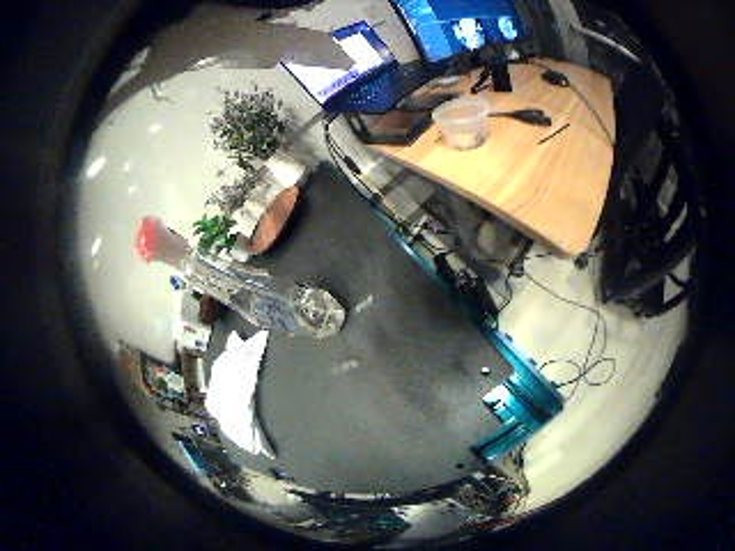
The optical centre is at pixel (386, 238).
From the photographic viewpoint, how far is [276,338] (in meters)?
0.275

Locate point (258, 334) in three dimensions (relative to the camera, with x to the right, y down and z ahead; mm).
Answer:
(-295, 227, 285)

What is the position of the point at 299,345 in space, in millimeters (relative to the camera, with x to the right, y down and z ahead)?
(-160, 199, 245)

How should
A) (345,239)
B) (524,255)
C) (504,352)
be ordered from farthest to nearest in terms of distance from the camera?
(524,255) → (345,239) → (504,352)

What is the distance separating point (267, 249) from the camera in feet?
1.576

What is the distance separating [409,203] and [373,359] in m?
0.958

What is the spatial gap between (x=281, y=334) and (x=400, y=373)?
0.259 metres

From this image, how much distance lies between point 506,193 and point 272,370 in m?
0.533

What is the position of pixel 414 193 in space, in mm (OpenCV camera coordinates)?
(146, -236, 1050)

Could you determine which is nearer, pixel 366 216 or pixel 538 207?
pixel 538 207

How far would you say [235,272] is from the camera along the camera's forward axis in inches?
5.46

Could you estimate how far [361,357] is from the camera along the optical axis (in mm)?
197

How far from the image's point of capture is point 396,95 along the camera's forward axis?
1.047 ft

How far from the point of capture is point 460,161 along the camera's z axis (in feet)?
1.017

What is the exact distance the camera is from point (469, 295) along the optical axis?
76.4cm

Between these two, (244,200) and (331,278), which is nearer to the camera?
(331,278)

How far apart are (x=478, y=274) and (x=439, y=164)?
78.0 centimetres

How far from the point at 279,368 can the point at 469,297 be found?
788 mm

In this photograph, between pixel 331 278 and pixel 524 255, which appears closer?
pixel 331 278

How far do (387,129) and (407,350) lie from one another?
589mm

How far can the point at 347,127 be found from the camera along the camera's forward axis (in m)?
0.648

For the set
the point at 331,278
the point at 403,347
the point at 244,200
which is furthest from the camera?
the point at 244,200

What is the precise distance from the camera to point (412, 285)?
0.726ft
